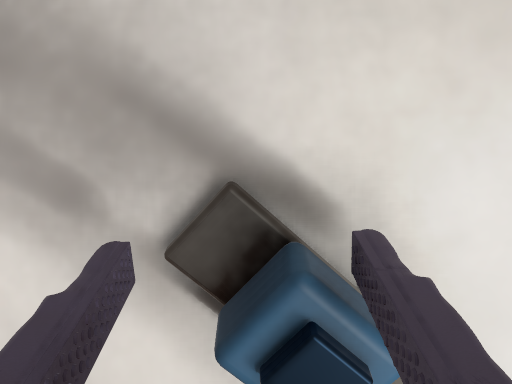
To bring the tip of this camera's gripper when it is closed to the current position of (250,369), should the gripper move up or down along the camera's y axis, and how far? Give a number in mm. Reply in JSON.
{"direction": "down", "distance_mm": 41}

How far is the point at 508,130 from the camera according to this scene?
0.186m

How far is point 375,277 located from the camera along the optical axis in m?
0.133

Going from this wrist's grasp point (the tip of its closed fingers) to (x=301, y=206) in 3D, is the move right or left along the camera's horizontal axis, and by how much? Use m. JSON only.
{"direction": "right", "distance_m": 0.025}

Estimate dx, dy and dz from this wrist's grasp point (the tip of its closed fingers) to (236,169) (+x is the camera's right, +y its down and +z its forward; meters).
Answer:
(-0.003, -0.033, 0.023)

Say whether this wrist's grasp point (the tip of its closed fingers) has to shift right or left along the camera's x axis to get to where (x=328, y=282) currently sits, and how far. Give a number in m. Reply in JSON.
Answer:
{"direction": "right", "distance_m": 0.032}

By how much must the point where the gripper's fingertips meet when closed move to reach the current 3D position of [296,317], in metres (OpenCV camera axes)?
(0.019, 0.020, -0.010)

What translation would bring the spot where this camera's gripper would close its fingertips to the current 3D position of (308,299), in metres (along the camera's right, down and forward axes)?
(0.023, 0.013, -0.012)

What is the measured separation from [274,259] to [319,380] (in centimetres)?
4.8

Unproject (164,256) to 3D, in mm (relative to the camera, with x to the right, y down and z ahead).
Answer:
(-39, 28, 192)

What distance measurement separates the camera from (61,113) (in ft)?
0.597

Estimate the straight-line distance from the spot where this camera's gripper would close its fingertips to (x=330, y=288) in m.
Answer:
0.034

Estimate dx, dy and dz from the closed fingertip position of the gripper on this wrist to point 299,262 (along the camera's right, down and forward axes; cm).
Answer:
(2.1, 0.2, -0.3)

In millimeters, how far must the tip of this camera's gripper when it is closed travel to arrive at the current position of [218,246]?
25

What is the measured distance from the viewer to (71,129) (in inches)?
7.24

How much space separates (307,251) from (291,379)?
48 mm

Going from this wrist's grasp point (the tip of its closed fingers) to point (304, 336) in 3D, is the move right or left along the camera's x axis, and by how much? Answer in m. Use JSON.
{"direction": "right", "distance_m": 0.022}

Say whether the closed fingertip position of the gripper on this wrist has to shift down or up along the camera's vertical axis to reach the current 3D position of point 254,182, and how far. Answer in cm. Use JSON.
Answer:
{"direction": "up", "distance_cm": 2.8}

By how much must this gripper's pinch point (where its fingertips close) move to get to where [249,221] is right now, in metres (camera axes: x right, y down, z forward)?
(0.002, -0.012, 0.020)

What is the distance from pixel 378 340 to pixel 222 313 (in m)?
0.062
